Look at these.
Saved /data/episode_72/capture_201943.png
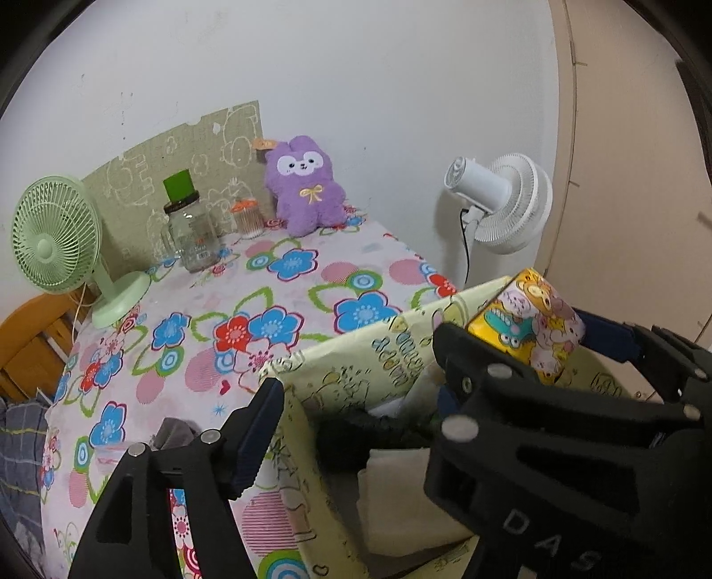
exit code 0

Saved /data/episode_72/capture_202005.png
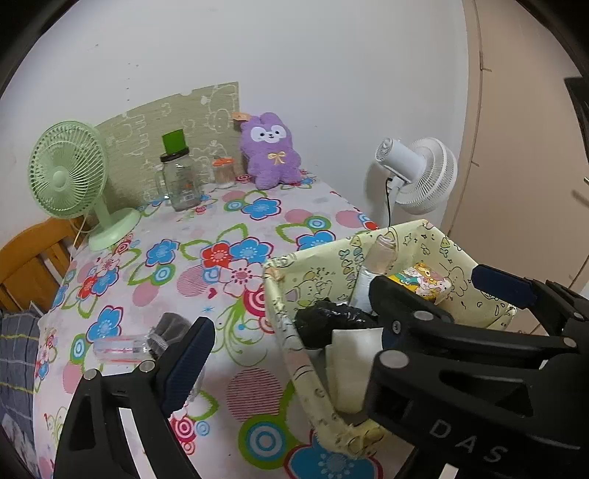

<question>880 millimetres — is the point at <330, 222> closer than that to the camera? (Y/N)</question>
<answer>Y.</answer>
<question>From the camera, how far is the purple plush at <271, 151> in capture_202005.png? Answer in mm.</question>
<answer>498 millimetres.</answer>
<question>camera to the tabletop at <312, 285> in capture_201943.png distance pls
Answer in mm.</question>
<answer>371 millimetres.</answer>
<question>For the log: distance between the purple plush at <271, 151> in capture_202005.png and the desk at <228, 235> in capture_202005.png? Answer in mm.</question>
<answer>248 millimetres.</answer>
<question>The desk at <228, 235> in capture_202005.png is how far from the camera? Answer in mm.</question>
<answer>389 millimetres.</answer>
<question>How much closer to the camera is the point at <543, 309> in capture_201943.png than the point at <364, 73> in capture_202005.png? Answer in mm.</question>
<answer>422 millimetres.</answer>
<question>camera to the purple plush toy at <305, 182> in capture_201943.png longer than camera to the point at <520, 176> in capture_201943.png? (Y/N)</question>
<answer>N.</answer>
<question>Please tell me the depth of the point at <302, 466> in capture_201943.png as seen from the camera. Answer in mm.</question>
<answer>123 millimetres.</answer>
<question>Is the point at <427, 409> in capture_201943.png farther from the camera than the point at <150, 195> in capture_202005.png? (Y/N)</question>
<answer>N.</answer>
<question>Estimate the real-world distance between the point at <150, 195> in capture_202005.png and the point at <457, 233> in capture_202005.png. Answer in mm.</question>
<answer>1412 millimetres.</answer>
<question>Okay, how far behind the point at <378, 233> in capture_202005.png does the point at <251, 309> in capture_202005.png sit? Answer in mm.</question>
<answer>56 millimetres.</answer>
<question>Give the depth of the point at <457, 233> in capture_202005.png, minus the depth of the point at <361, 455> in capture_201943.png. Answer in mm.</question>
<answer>873 millimetres.</answer>
